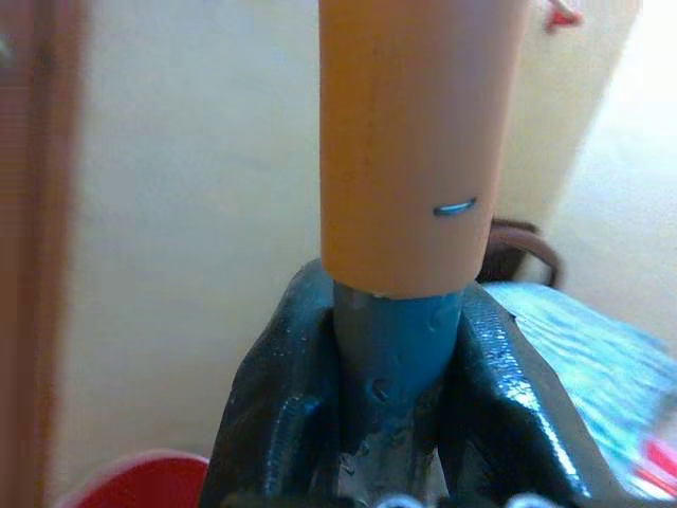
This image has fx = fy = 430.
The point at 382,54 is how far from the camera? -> Measured from the camera, the point at 382,54 is 2.1 in away.
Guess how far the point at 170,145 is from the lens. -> In this image, the depth of the point at 170,145 is roughly 21.8 in.
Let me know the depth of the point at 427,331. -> The distance between the lens and the point at 427,331 is 2.5 in.
